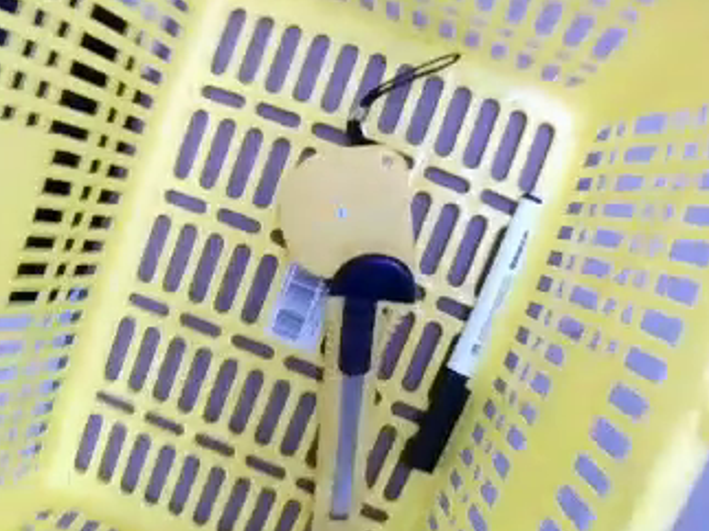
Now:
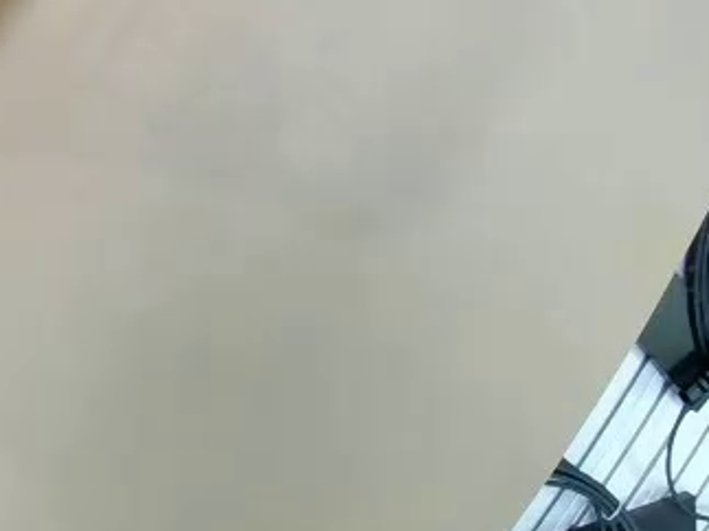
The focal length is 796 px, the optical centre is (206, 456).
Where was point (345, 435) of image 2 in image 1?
out of view
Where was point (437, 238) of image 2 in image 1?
out of view
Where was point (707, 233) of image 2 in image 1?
out of view
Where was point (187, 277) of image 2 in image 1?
out of view
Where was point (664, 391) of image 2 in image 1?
out of view
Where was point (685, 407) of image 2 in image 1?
out of view
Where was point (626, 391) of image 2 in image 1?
out of view
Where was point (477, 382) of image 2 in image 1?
out of view
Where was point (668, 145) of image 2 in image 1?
out of view
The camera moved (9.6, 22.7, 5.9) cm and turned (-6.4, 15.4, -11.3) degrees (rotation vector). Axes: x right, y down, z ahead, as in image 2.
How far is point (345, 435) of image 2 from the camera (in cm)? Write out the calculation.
In image 1: out of view, so can't triangulate
Depth ≈ 41.5 cm
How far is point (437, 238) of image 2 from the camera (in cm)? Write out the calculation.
In image 1: out of view, so can't triangulate
Depth ≈ 37.8 cm
